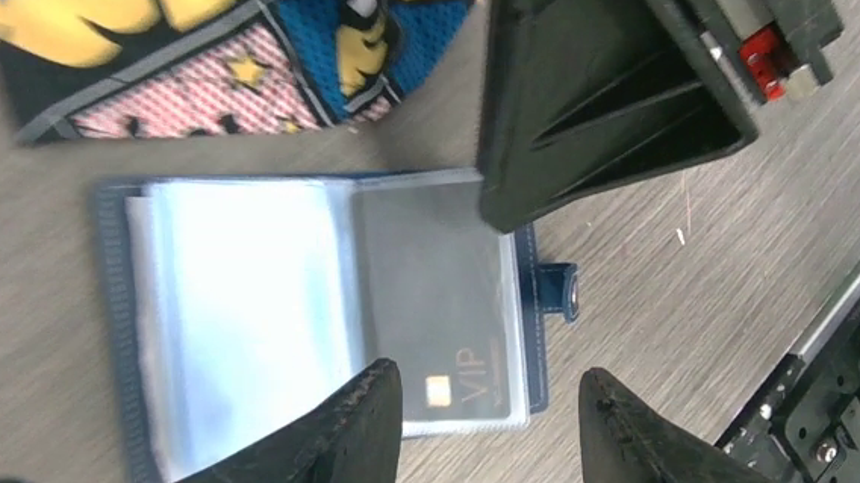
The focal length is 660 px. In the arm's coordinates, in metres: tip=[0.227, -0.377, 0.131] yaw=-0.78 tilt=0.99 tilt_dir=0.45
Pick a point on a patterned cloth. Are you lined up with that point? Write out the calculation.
Patterned cloth: pixel (161, 34)
Where the gripper would land if lowered vertically: (358, 355)
Offset right in the image: about -0.069 m
Offset up in the image: about 0.102 m
Image right, in the arm's axes = (cos(yaw), sin(yaw)) = (cos(-0.78), sin(-0.78)) = (0.711, -0.703)
Image up, in the arm's axes = (-sin(yaw), cos(yaw)) = (0.703, 0.711)
Move = offset right * image right + offset up * image up = -0.069 * (0.711, -0.703) + 0.102 * (0.703, 0.711) = (0.023, 0.121) m
Goal = tip + move = (0.227, -0.377) + (0.023, 0.121) = (0.250, -0.256) m
Distance to move = sqrt(0.023^2 + 0.121^2) = 0.123 m
Lined up (within 0.02 m)? 0.123 >= 0.02, so no
